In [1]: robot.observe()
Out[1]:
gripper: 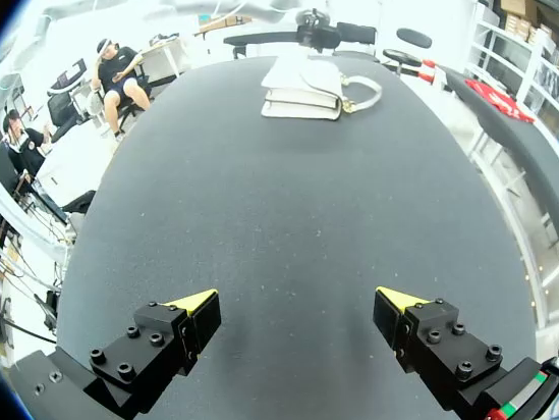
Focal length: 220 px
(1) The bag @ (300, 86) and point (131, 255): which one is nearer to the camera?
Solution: Between the bag @ (300, 86) and point (131, 255), the lens is nearest to point (131, 255).
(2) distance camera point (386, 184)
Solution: Looking through the camera, point (386, 184) is about 25.1 centimeters away.
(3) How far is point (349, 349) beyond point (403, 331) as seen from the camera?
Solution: Compared with point (403, 331), point (349, 349) is farther from the lens by 8.1 centimeters.
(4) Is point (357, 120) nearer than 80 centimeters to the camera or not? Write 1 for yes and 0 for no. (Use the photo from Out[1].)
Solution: 1
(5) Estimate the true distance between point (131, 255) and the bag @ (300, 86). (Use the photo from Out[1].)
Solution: The actual distance between point (131, 255) and the bag @ (300, 86) is close to 34.2 centimeters.
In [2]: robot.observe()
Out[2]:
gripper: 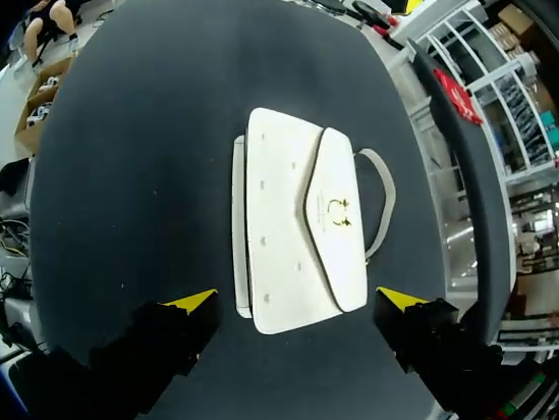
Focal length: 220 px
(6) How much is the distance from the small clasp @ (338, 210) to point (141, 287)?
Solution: As the crow flies, the small clasp @ (338, 210) to point (141, 287) is 21.1 centimeters.
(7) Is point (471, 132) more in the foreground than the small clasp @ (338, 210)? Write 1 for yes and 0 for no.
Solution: 0
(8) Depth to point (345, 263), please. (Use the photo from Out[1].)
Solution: Relative to the camera, point (345, 263) sits at a depth of 19.7 centimeters.
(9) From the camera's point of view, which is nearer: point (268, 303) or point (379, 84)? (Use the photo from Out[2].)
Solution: Point (268, 303) and point (379, 84) differ in depth, and the closer of them is point (268, 303).
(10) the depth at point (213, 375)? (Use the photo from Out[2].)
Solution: Point (213, 375) appears at a camera distance of 17.3 centimeters.
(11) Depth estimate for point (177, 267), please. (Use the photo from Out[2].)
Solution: Point (177, 267) lies at roughly 19.1 centimeters from the camera.
